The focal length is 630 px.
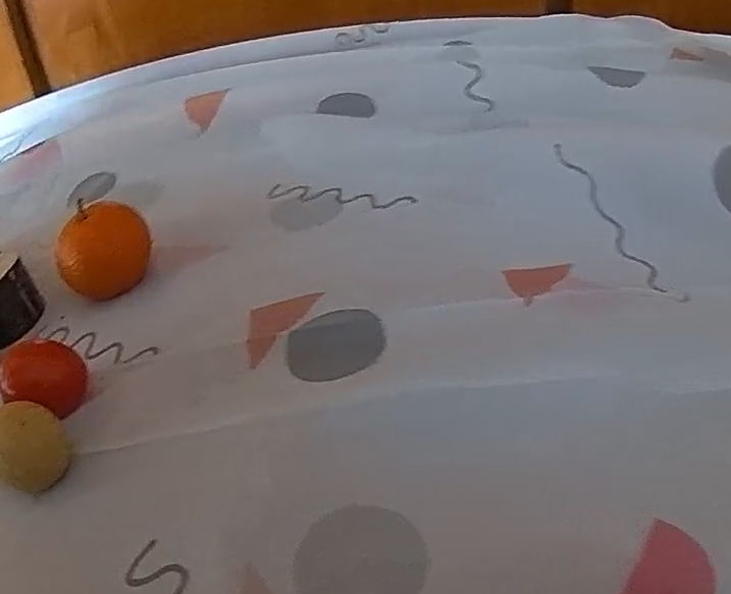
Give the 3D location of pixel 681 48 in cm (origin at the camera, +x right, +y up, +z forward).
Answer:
(20.2, 18.5, 37.2)

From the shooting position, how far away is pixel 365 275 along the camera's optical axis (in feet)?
0.72

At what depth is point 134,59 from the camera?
17.02 inches

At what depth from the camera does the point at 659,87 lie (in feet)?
0.92

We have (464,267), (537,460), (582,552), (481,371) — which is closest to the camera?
(582,552)

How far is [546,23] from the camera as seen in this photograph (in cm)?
39.0

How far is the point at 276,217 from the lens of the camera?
26.3cm

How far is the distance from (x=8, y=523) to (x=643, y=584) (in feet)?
0.57

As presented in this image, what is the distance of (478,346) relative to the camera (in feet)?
0.59

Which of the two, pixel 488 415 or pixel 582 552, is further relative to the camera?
pixel 488 415

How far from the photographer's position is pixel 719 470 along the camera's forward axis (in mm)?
133

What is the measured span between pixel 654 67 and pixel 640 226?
0.21 m

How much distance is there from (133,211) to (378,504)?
0.16 meters

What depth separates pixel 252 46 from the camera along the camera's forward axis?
413 mm

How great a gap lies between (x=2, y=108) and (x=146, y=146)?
0.24m

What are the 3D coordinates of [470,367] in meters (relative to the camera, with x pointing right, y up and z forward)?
(0.029, -0.020, 0.174)

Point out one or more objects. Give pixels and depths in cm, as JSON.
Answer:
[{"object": "patterned white tablecloth", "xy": [533, 403], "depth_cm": 16.0}]

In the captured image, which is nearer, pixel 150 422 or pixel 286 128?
pixel 150 422
